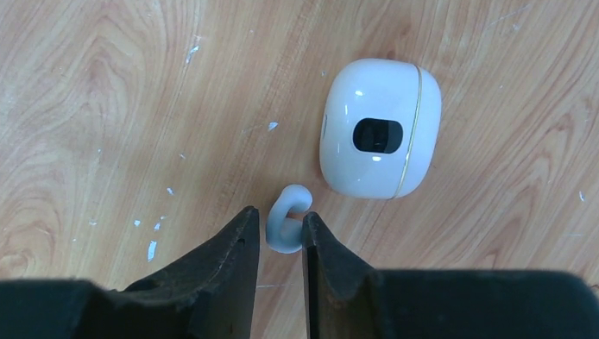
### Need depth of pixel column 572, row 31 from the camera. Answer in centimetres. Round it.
17 centimetres

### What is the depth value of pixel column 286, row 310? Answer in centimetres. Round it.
17 centimetres

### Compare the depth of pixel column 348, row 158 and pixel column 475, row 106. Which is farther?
Pixel column 475, row 106

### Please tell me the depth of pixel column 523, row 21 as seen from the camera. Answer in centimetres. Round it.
16 centimetres

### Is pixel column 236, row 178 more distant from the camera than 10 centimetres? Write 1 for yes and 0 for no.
1

